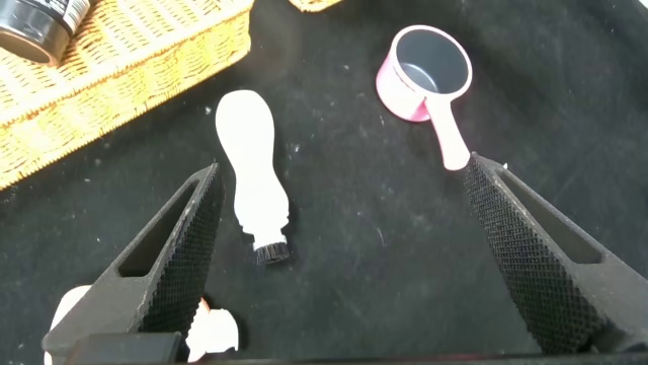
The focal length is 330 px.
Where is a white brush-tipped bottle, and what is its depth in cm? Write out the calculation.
Location: (244, 116)
Edges: (237, 92), (275, 261)
Size in the image = sqrt((275 - 237)^2 + (261 - 92)^2) = 173 px
Physical size ≈ 14.7 cm
Distance = focal length * physical size / size in the image = 330 * 14.7 / 173 = 28.0 cm
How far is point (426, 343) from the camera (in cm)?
27.2
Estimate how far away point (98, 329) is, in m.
0.062
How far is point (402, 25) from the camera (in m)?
0.410
